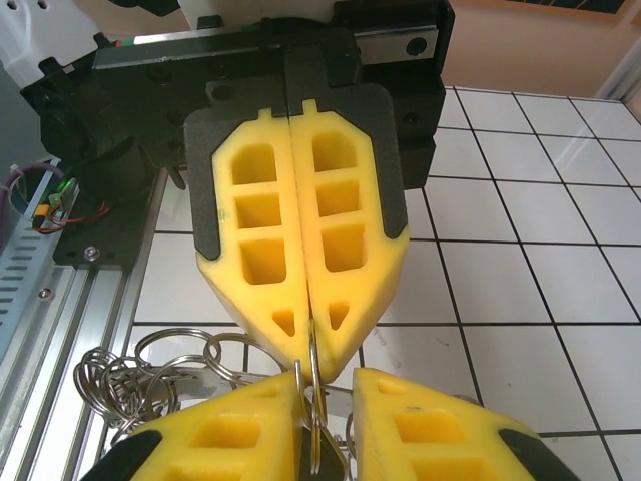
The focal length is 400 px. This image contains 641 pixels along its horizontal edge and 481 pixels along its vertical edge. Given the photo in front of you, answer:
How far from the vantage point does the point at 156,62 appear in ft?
0.34

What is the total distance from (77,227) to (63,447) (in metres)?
0.20

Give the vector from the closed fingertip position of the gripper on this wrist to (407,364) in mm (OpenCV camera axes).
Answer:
(75, 71, 255)

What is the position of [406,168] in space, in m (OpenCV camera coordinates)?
(0.032, -0.029, 0.150)

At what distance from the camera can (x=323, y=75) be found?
3.95 inches

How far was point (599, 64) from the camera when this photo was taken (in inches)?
26.33

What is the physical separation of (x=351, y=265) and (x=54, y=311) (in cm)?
33.6

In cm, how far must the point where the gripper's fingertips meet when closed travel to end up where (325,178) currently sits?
5.0

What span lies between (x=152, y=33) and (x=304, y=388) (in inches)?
26.12

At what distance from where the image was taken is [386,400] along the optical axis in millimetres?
73

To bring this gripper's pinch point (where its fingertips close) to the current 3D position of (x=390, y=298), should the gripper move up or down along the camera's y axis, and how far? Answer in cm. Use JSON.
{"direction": "up", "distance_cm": 2.1}

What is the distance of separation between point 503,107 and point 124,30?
1.930ft

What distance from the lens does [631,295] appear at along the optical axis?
0.42 meters

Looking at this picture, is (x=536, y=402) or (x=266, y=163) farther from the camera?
(x=536, y=402)

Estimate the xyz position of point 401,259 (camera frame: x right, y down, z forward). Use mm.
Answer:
(19, 3, 93)

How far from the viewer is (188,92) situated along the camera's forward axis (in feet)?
0.37

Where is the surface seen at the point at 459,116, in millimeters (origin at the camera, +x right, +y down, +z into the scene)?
(205, -189, 581)

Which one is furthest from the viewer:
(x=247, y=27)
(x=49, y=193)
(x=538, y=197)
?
(x=538, y=197)

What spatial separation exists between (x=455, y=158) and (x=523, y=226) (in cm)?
12.5

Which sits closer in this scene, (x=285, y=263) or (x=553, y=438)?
(x=285, y=263)

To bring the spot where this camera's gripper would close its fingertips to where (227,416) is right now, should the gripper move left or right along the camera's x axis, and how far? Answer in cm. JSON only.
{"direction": "left", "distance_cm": 1.9}

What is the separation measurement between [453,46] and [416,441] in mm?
686

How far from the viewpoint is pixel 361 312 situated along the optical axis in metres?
0.09

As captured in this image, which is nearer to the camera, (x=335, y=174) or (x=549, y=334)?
(x=335, y=174)

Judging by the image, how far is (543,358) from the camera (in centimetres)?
36.7

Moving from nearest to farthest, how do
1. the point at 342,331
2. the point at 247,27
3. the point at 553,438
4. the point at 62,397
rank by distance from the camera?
the point at 342,331
the point at 247,27
the point at 62,397
the point at 553,438

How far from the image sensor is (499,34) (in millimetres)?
617
